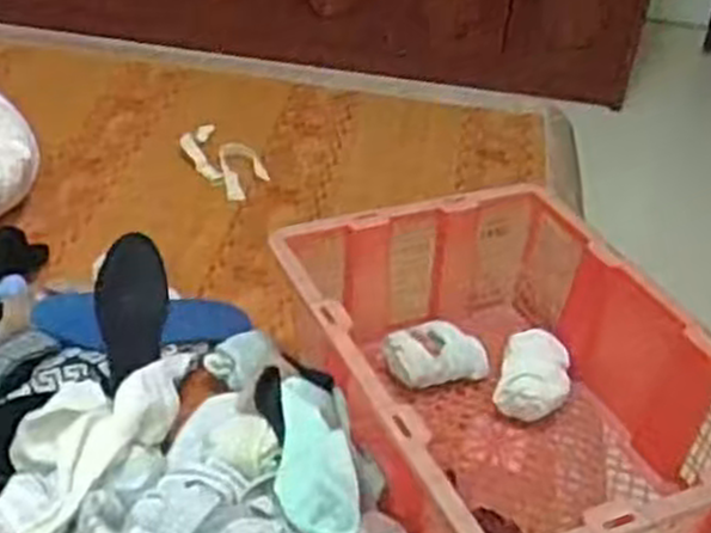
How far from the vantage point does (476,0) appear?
225.8cm

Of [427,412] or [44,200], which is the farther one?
[44,200]

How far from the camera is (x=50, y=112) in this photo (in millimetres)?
1488

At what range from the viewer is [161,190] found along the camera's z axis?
4.303 feet

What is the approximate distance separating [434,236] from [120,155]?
21.20 inches

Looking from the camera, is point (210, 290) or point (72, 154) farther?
point (72, 154)

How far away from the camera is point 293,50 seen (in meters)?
2.54

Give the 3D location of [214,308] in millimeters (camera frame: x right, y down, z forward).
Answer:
(-159, 48, 1072)

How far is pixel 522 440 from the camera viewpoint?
98.5 centimetres

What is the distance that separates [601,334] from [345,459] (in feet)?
1.10

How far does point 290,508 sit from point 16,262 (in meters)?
0.48

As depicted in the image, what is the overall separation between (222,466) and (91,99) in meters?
0.85

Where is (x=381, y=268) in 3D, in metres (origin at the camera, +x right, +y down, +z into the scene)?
(0.029, 0.002, 1.062)

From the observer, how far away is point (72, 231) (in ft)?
4.08

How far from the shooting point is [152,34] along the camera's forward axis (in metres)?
2.57

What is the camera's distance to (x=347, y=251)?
3.360 ft

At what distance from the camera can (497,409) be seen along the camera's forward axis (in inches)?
39.55

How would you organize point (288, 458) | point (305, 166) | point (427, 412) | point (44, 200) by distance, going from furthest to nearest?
point (305, 166)
point (44, 200)
point (427, 412)
point (288, 458)

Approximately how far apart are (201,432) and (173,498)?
0.13 m

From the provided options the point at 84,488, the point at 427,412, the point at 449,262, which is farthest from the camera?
the point at 449,262

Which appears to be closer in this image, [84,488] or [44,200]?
[84,488]

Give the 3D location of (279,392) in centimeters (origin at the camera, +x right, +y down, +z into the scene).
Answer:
(-7.5, 12.3, 92.9)

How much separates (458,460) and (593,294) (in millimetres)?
231
